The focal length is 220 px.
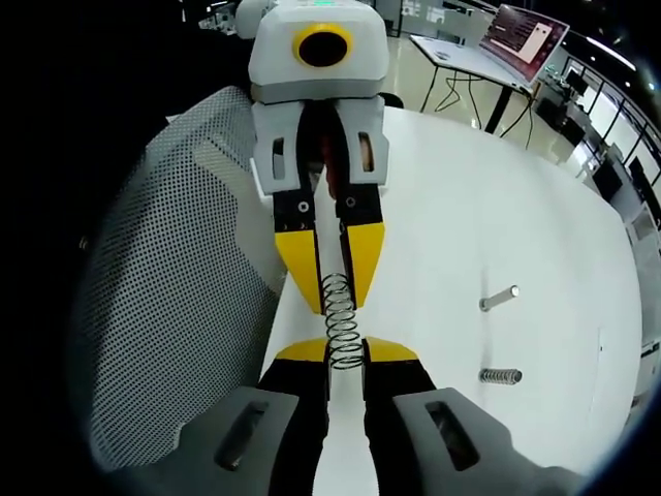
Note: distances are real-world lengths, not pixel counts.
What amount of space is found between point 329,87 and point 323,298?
0.117 metres

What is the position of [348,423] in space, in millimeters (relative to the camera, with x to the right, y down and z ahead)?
(9, 168, 154)

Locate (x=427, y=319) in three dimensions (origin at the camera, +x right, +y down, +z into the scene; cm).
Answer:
(9.0, 7.8, 20.2)

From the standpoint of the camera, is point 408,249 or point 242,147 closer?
point 242,147

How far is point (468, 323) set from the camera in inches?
7.72

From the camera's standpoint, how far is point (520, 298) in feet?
0.670

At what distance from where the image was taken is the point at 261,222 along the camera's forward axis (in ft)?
0.782

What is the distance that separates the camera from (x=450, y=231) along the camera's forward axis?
9.89 inches

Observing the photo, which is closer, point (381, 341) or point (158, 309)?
point (381, 341)

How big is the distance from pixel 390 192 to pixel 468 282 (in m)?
0.152

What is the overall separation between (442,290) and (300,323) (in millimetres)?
154

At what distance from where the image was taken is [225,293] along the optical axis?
7.54 inches

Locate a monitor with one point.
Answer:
[527, 34]

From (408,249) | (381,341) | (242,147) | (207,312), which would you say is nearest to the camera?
(381,341)

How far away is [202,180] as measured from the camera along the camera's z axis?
0.529ft

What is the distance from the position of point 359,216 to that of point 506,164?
414 millimetres

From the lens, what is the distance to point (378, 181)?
0.387 feet

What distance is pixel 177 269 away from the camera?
14.5cm
